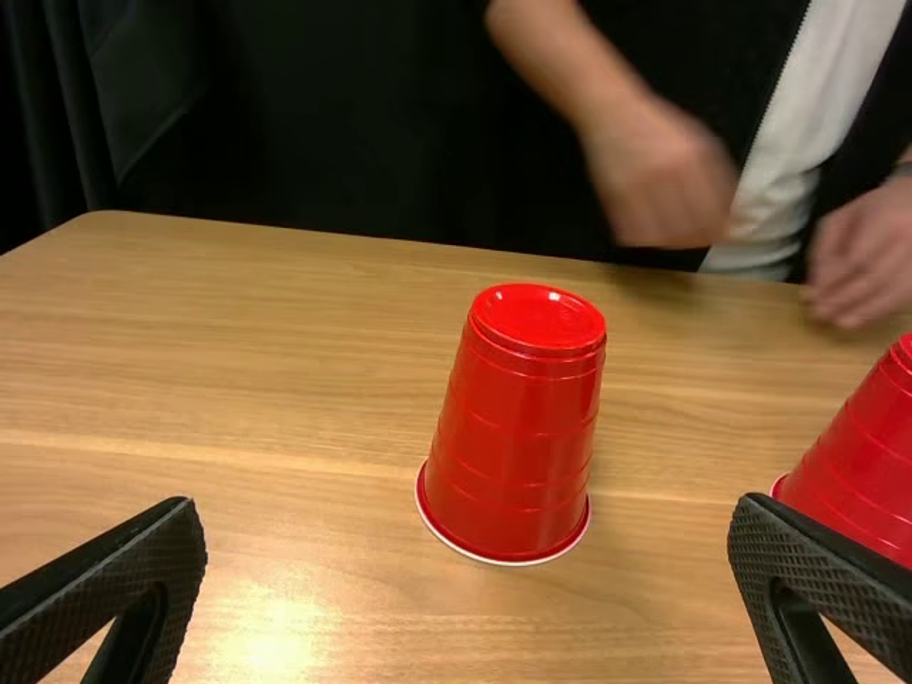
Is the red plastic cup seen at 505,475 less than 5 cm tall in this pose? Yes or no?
No
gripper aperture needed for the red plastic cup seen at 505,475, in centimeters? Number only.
7.0
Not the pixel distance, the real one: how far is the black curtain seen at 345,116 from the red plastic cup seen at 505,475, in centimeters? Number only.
52.0
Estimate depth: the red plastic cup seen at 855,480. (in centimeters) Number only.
26.9
